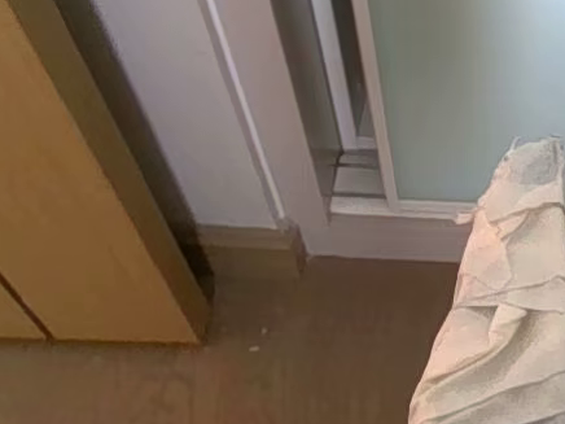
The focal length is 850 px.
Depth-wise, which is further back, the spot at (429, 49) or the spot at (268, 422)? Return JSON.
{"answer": "spot at (268, 422)"}
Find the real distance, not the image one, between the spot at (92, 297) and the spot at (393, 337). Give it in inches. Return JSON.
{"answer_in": 10.9}
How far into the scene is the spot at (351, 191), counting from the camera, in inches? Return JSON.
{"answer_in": 34.6}
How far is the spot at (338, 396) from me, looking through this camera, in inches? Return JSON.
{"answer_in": 31.7}
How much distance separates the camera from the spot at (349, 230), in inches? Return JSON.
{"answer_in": 34.4}
